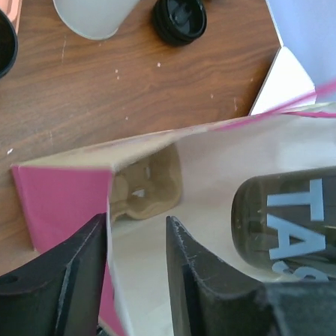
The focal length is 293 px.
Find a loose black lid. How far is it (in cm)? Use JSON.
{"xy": [178, 16], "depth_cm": 48.3}
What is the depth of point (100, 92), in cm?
43.1
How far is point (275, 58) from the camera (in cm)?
62.1
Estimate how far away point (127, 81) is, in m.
0.457
